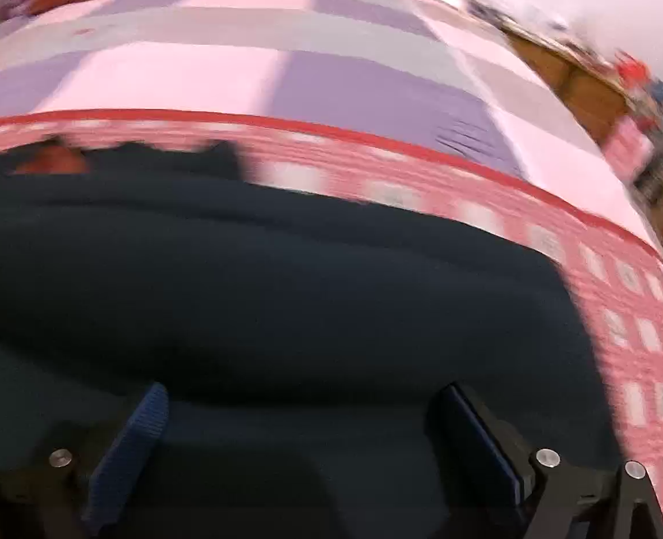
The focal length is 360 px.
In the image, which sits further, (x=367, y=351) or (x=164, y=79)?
(x=164, y=79)

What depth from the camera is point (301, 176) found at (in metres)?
0.28

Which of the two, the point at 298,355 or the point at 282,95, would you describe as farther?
the point at 282,95

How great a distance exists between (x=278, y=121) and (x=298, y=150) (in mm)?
51

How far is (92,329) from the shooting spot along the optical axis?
105 millimetres

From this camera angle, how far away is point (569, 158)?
0.44 meters

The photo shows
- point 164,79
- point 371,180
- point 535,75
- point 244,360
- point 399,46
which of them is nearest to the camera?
point 244,360

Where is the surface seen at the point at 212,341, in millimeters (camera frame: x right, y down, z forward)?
(-39, 24, 111)

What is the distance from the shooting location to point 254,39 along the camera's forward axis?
46.3 centimetres

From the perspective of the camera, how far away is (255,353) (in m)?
0.11

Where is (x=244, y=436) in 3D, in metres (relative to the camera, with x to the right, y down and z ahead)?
(-0.026, 0.052, 0.098)

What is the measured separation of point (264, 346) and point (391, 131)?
0.30 metres

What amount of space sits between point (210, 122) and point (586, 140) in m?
0.68

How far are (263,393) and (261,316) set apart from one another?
2.6 cm

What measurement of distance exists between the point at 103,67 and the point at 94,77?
34 millimetres

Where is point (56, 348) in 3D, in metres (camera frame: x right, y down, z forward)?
(-0.103, 0.029, 0.101)

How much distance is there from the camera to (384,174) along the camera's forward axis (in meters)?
0.30

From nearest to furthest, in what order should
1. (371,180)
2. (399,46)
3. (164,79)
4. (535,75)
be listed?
(371,180) < (164,79) < (399,46) < (535,75)

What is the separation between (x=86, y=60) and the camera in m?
0.39

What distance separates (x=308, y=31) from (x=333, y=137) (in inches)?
13.81

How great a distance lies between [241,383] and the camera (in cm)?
10.9

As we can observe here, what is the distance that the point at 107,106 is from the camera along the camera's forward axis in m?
0.31

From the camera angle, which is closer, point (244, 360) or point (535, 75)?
point (244, 360)
